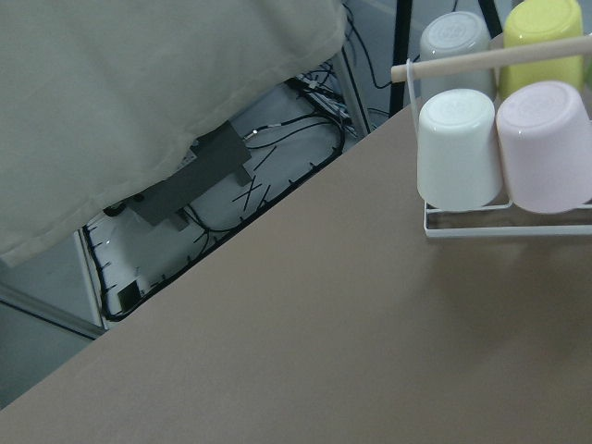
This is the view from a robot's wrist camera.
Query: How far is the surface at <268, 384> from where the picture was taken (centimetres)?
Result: About 45.1 centimetres
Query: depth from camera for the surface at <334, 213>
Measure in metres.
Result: About 0.530 metres
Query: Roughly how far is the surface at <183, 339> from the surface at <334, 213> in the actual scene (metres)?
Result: About 0.237 metres
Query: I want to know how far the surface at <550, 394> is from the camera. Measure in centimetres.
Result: About 35.8 centimetres
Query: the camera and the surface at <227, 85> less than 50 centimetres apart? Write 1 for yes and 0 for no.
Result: 0
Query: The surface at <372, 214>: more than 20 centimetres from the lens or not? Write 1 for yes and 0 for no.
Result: 1
